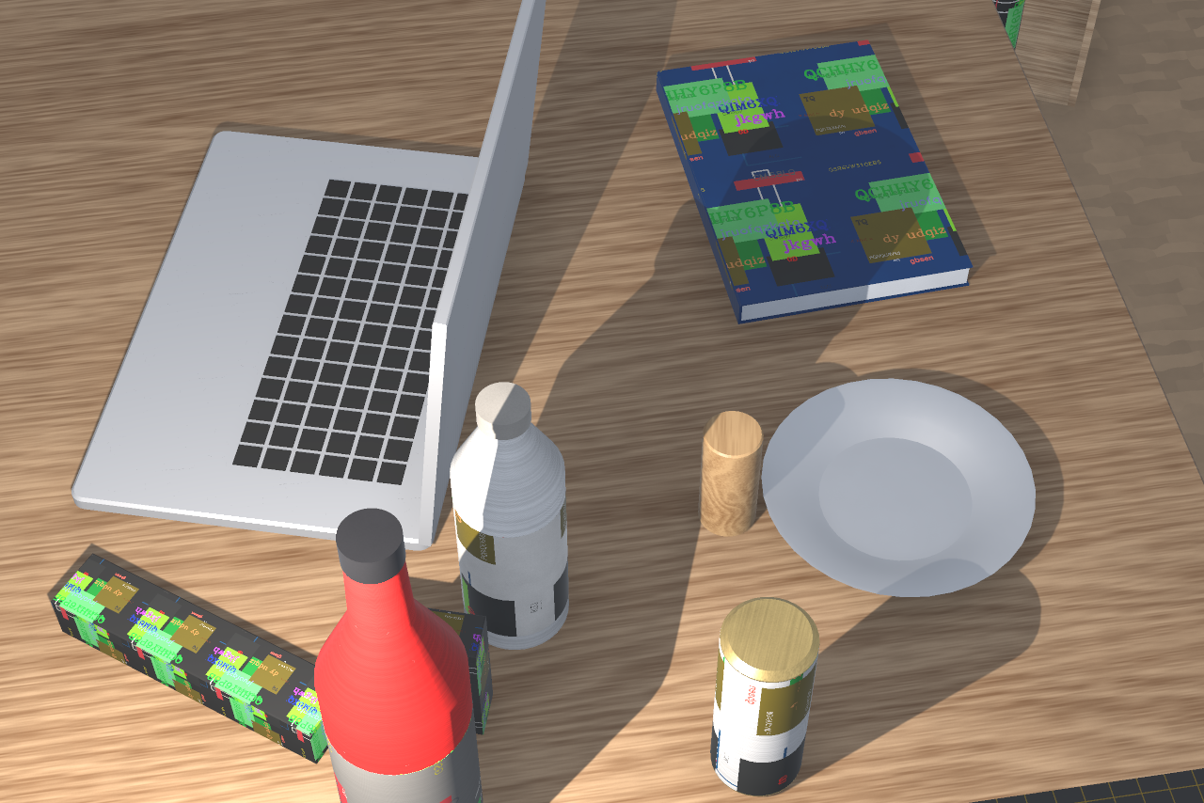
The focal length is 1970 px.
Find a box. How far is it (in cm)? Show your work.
Pixel: (195, 653)
Opposite edges: (180, 692), (219, 617)
Size in pixels = √((219 - 180)² + (692 - 617)²) = 85 px
Real size ≈ 5.0 cm
Depth = focal length × real size / size in pixels = 1970 × 5.0 / 85 = 115.9 cm
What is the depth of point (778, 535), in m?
1.25
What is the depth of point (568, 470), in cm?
128.0
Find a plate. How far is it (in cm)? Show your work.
Pixel: (898, 487)
Opposite edges: (763, 488), (1034, 488)
Size in pixels = 1034 - 763 = 271 px
Real size ≈ 17.1 cm
Depth = focal length × real size / size in pixels = 1970 × 17.1 / 271 = 124.3 cm
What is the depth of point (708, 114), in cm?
146.5
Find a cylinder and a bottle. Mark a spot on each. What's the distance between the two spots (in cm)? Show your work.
Cylinder: pixel (730, 473), depth ≈ 119.4 cm
Bottle: pixel (511, 522), depth ≈ 109.1 cm
Gap across the image ≈ 13.0 cm
Depth gap = 119.4 - 109.1 = 10.3 cm
Distance = √(gap across the image² + depth gap²) = √(13.0² + 10.3²) = 16.6 cm
